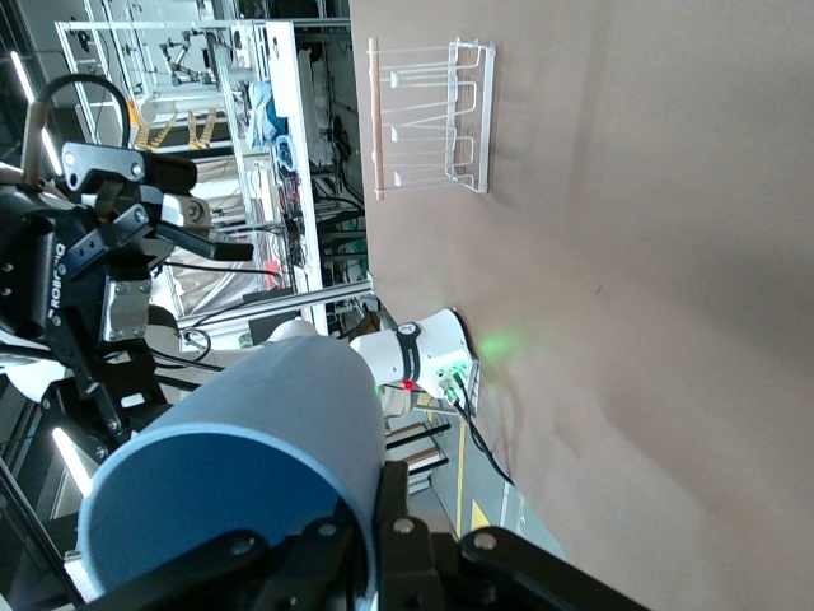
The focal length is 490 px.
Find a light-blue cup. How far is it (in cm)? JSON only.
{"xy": [277, 439], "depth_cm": 11.8}
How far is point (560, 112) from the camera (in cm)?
65.2
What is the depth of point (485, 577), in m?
0.103
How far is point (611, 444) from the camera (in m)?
0.699
